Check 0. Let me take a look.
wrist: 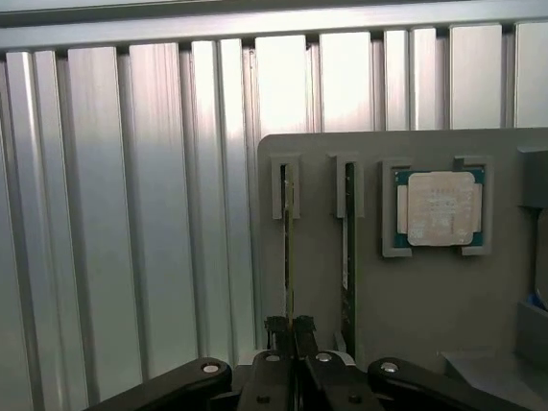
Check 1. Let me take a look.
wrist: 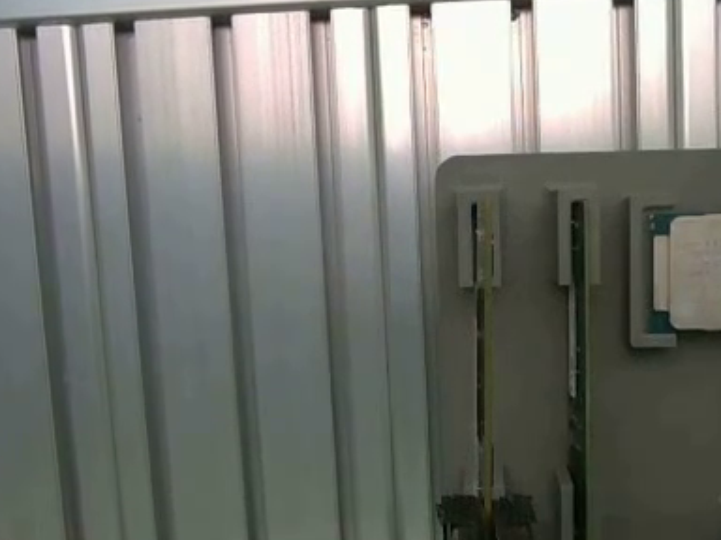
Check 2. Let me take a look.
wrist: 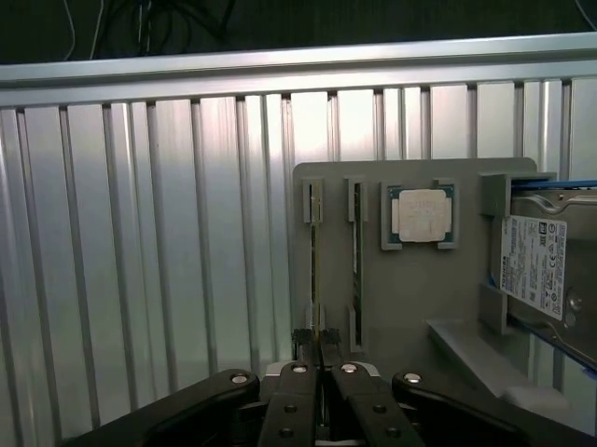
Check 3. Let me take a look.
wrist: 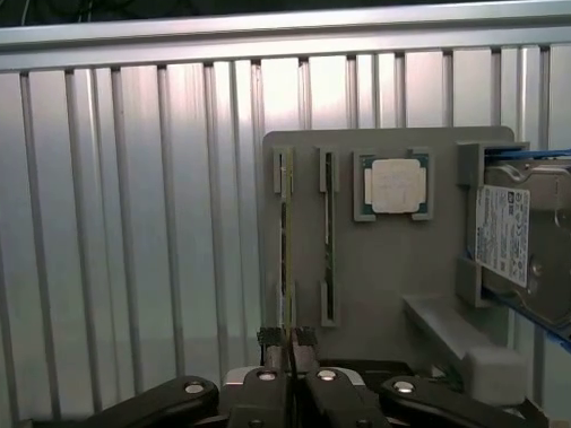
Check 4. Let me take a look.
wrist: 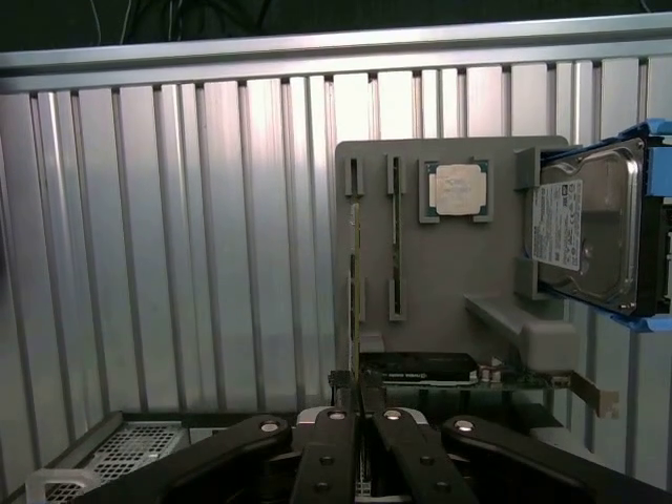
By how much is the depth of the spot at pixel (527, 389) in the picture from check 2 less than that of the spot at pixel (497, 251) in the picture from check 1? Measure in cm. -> 8.4
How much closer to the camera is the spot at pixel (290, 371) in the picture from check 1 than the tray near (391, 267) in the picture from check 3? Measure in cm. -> 6.9
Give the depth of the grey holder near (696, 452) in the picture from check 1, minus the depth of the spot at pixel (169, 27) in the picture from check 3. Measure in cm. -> -8.5
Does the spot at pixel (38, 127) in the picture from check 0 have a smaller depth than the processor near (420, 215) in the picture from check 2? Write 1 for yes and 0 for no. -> 1
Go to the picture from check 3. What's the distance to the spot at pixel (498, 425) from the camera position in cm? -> 8.8
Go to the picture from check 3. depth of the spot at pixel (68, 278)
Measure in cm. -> 38.9
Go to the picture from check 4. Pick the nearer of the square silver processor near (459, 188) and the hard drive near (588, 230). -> hard drive
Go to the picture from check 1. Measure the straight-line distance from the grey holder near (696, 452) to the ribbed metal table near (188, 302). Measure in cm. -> 21.5
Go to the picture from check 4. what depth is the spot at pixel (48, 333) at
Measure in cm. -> 41.0
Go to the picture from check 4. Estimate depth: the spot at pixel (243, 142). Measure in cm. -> 38.7
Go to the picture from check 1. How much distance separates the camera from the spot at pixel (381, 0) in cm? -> 29.8
